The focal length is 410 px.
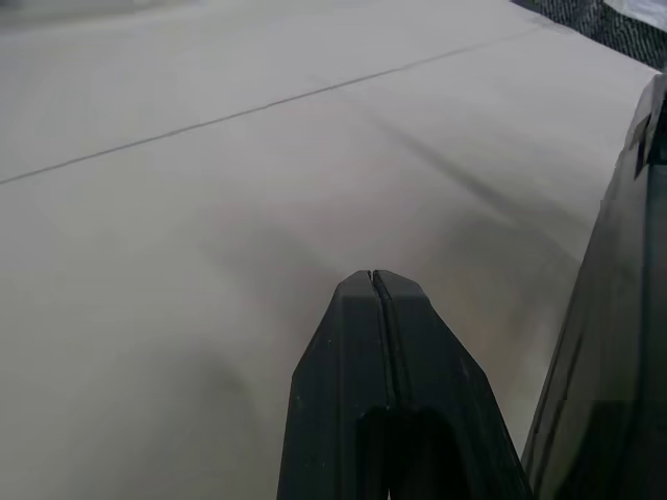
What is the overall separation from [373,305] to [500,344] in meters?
0.112

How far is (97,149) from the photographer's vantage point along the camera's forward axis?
0.201 meters

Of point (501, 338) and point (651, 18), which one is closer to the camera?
point (501, 338)

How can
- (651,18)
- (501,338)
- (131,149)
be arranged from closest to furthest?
(501,338)
(131,149)
(651,18)

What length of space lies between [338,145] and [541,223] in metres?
0.124

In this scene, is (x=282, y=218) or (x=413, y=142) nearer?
(x=282, y=218)

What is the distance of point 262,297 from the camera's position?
0.159m

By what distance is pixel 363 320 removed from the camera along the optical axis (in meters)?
0.070

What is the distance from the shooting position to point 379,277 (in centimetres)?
8.6

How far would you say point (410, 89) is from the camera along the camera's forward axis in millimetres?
320

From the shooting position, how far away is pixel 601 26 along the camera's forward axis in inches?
25.01

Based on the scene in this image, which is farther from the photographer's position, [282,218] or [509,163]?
[509,163]

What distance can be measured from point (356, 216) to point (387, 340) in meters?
0.141

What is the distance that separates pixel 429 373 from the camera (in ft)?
0.203

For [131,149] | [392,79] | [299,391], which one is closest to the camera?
[299,391]

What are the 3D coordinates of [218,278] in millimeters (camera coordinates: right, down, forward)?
(-45, 11, 161)

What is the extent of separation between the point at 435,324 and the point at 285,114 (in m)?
0.217

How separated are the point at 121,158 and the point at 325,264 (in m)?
0.114

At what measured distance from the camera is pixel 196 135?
224 millimetres

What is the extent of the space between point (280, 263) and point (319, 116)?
0.427 ft

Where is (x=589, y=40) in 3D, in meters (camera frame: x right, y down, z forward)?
(0.343, -0.284, 0.548)

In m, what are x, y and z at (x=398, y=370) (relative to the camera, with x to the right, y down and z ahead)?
(0.010, 0.018, 0.062)

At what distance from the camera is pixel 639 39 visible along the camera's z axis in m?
0.618
